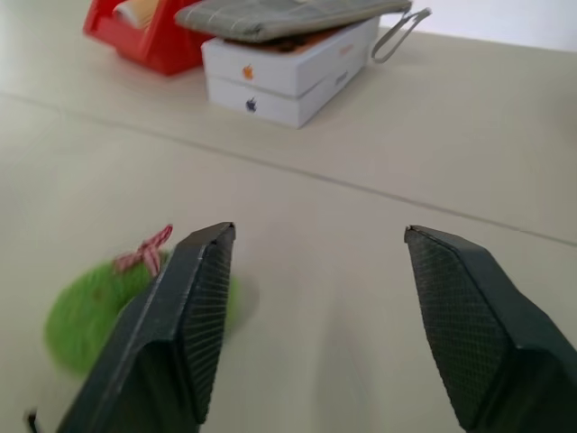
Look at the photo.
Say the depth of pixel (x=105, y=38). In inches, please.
14.9 inches
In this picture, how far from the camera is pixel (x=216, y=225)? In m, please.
0.099 meters
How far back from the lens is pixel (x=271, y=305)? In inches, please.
6.7 inches
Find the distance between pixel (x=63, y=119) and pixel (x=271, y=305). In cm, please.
25.6 centimeters
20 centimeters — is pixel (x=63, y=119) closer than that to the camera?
no
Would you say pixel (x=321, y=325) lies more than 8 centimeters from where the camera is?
yes
